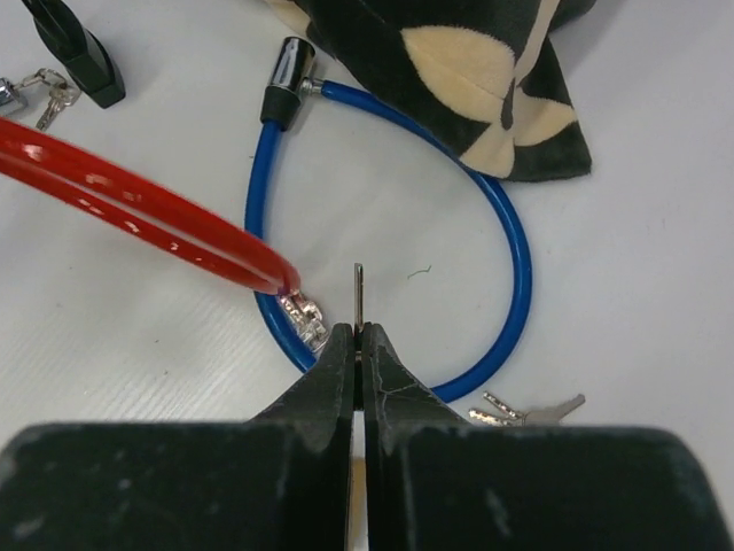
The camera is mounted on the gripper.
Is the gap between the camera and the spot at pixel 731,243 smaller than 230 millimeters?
no
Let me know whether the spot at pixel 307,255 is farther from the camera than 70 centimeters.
no
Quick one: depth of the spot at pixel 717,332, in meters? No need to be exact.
Around 0.31 meters.
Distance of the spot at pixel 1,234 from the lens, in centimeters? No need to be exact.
Around 33 centimeters.
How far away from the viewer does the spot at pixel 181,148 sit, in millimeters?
About 341 millimeters from the camera.
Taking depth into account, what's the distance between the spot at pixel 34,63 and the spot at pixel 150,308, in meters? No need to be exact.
roughly 0.21 meters
